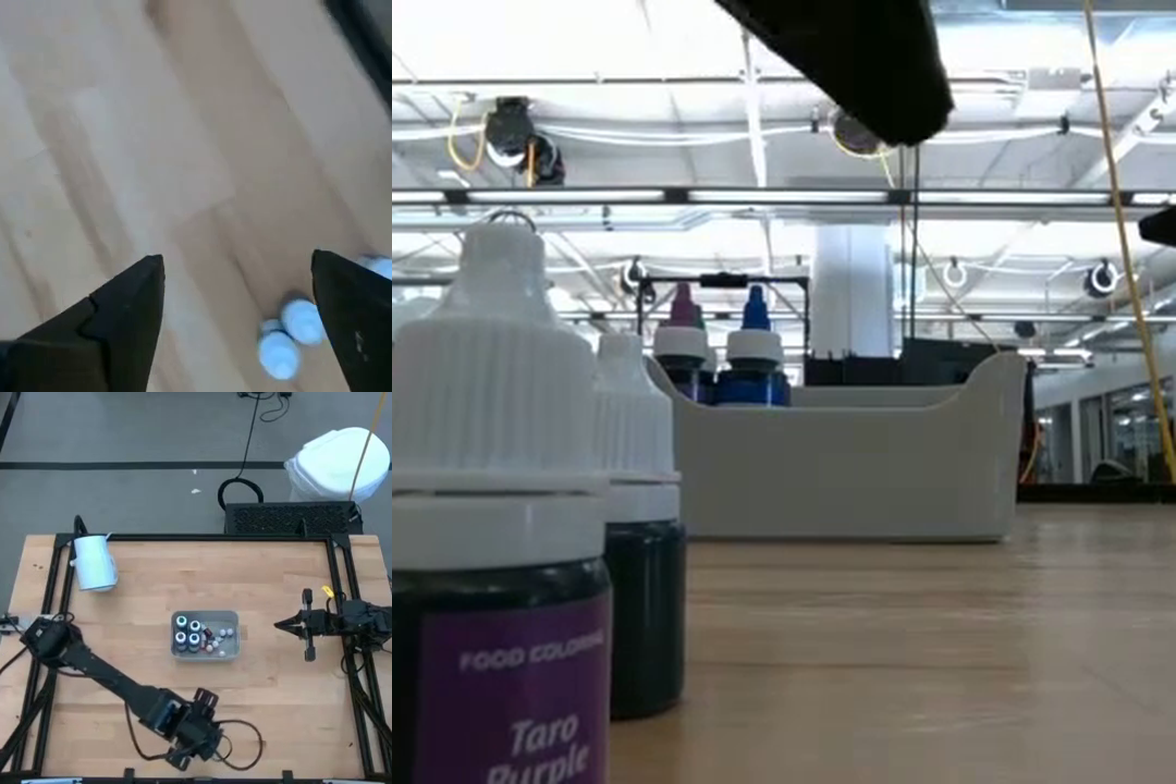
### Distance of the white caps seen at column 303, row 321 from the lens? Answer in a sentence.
I'd say 14.8 cm.

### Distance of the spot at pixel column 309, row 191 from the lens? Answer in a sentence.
I'd say 19.2 cm.

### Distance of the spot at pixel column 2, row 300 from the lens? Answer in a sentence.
I'd say 21.5 cm.

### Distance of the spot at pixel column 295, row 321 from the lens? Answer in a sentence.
I'd say 15.1 cm.

